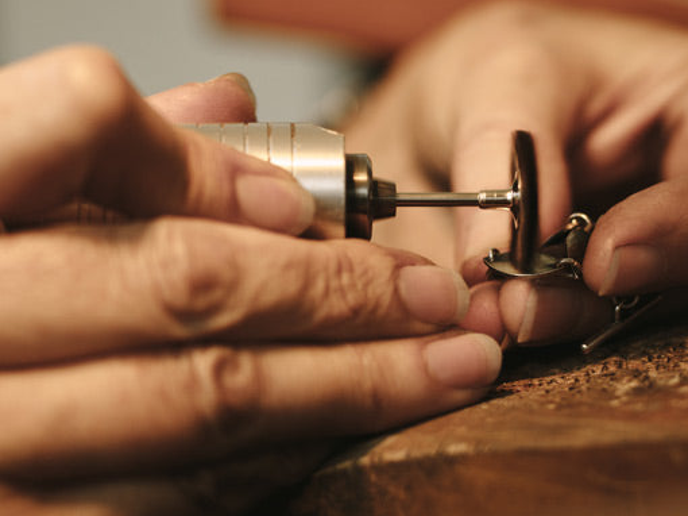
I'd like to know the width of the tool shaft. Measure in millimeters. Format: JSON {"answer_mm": 2}
